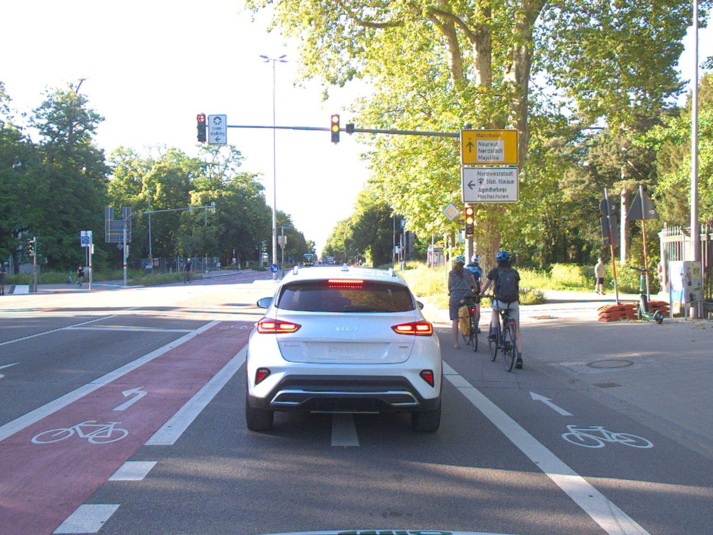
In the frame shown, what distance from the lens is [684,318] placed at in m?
16.0

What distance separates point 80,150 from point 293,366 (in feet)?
204

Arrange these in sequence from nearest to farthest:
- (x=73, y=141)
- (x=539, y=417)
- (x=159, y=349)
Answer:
(x=539, y=417) < (x=159, y=349) < (x=73, y=141)

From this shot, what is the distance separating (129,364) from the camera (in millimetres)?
10870

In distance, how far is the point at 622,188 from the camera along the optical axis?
71.4 m

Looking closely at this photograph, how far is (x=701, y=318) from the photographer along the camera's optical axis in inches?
622

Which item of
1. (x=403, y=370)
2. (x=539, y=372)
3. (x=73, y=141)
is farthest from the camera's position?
(x=73, y=141)

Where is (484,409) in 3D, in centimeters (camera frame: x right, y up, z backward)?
(138, -146, -777)

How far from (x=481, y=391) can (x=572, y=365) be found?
9.84ft

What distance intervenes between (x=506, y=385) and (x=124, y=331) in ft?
31.4

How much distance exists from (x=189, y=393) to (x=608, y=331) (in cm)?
965

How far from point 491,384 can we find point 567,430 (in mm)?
2575

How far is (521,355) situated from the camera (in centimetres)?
1104

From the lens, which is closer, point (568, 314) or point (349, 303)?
point (349, 303)

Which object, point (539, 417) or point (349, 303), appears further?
point (539, 417)

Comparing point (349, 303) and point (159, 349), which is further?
point (159, 349)

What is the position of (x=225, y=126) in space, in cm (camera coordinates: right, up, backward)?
(-410, 422, -2254)

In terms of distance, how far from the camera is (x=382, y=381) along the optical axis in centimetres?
607

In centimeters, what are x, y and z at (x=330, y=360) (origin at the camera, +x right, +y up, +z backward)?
(-22, -75, -608)

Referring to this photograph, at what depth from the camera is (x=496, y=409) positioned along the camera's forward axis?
784 centimetres

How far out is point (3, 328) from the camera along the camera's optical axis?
17.3 metres

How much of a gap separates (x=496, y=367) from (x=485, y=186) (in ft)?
39.6

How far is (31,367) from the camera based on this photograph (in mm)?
10559
